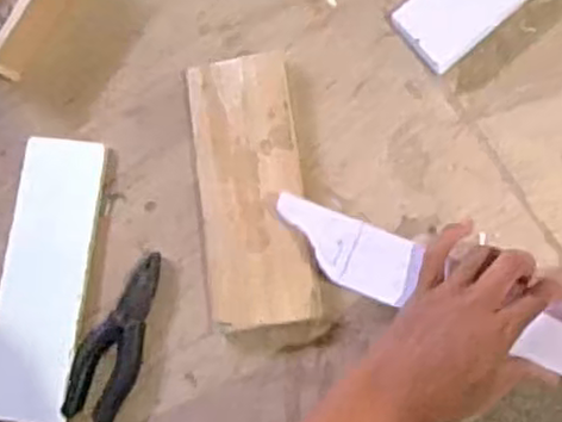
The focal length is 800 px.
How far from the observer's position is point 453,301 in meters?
0.542

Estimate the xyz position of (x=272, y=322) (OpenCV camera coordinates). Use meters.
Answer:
(-0.006, 0.090, 0.647)

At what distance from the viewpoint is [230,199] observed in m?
0.660

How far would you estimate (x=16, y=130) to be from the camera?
73.1 cm

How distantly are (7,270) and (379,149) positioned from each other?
13.01 inches

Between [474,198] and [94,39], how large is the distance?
0.357 m

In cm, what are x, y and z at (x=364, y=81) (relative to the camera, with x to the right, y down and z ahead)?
(7.2, -10.7, 67.1)

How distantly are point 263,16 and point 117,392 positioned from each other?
34.0 cm

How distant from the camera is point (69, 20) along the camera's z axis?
28.75 inches

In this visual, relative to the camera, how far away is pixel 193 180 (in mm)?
682

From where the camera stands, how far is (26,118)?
2.395ft

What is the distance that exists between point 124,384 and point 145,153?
194mm

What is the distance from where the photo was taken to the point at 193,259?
2.194 ft

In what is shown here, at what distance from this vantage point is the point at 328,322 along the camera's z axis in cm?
64.6

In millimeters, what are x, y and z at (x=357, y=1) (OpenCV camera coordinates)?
(67, -177, 685)

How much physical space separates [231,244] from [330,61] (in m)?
0.175

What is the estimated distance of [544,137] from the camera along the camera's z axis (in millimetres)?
634

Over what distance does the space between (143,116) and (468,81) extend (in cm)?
27.8
